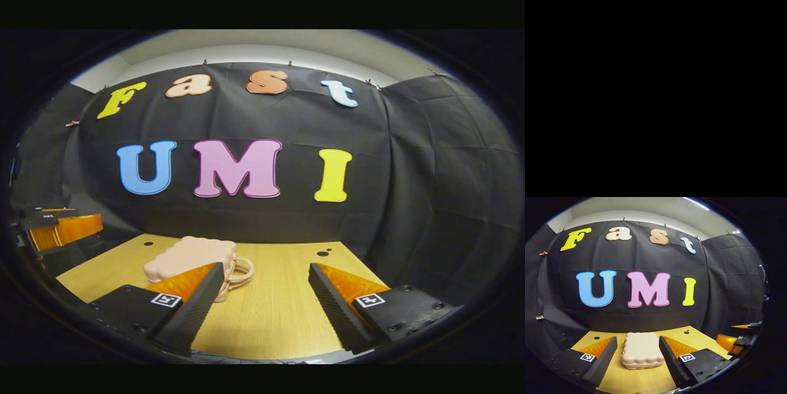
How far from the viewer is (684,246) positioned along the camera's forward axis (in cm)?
81.3

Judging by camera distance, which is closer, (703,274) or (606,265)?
(606,265)

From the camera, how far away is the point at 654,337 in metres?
0.513

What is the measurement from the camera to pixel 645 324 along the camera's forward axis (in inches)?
30.66

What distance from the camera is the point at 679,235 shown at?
0.795 metres

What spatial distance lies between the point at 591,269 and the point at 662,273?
582mm

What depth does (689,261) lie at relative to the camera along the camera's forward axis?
0.832 meters

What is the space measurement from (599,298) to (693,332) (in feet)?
3.102

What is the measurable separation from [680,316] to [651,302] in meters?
0.373

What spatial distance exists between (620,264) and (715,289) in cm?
109.6

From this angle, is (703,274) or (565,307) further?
(703,274)

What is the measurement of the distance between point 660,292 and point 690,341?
560 mm

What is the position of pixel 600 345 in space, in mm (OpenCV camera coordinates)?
(-79, 86, 93)

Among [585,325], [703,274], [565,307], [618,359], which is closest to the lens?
[618,359]

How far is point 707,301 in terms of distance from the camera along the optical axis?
95.8 centimetres

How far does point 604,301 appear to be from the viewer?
58.9 cm

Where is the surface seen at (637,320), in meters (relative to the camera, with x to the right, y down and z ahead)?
(-0.158, 0.242, 0.733)

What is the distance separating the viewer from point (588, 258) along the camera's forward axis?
1.635 feet

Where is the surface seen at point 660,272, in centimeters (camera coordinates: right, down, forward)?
(4.0, -21.3, 72.1)

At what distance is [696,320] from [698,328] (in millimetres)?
172

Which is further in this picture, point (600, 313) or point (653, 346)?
point (600, 313)

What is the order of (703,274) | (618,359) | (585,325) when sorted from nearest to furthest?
(618,359)
(585,325)
(703,274)

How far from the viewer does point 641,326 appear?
777 millimetres
